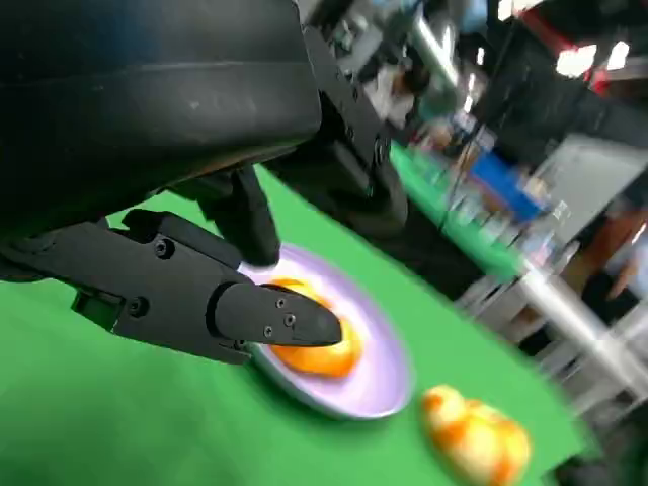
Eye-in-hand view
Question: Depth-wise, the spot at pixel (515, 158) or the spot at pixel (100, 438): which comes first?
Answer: The spot at pixel (100, 438)

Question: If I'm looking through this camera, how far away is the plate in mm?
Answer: 347 mm

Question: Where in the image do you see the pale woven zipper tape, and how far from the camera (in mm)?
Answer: Not in this picture

